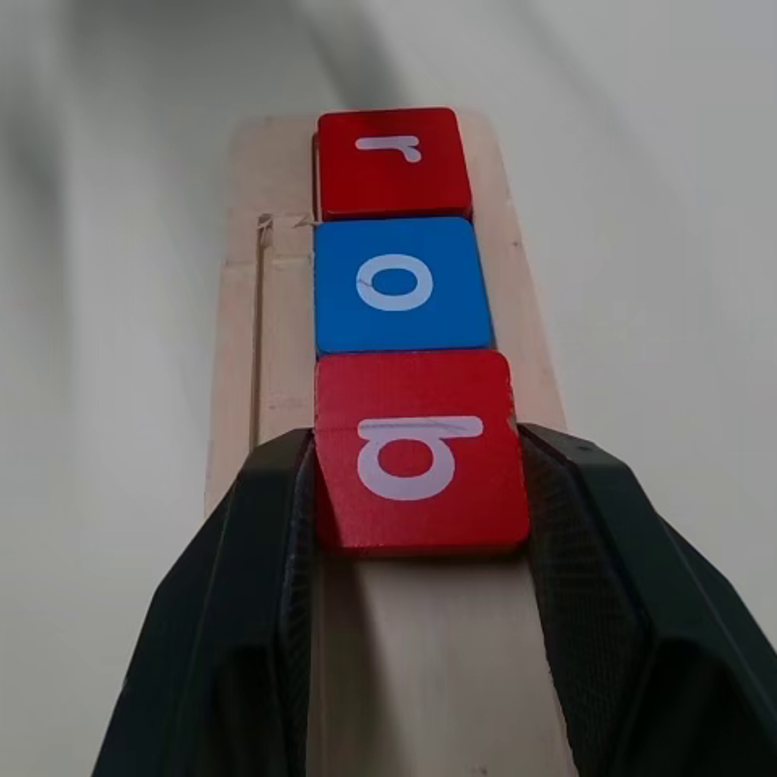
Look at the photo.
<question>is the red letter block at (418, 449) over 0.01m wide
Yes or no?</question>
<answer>Yes.</answer>
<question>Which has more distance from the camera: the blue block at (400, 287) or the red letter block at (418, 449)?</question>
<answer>The blue block.</answer>
